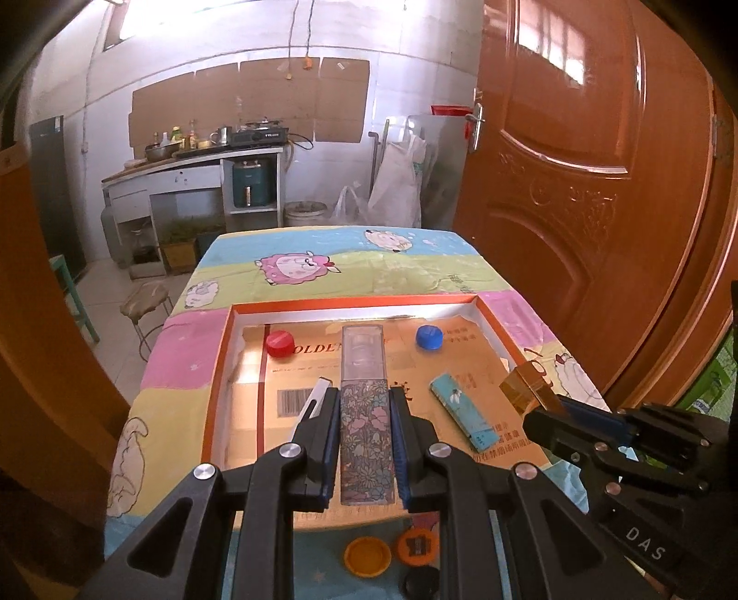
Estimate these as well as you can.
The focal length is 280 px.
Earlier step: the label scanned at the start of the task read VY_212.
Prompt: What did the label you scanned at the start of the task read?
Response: VY_212

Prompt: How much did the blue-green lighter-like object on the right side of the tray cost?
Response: I can't tell from the photo.

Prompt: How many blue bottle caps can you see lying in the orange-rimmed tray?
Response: One.

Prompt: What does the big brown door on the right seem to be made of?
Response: Wood, by the look of it.

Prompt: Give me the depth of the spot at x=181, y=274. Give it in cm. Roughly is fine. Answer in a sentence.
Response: The spot at x=181, y=274 appears at a camera distance of 154 cm.

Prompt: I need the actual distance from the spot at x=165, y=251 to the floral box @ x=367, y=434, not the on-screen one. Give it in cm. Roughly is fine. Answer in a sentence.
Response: As the crow flies, the spot at x=165, y=251 to the floral box @ x=367, y=434 is 191 cm.

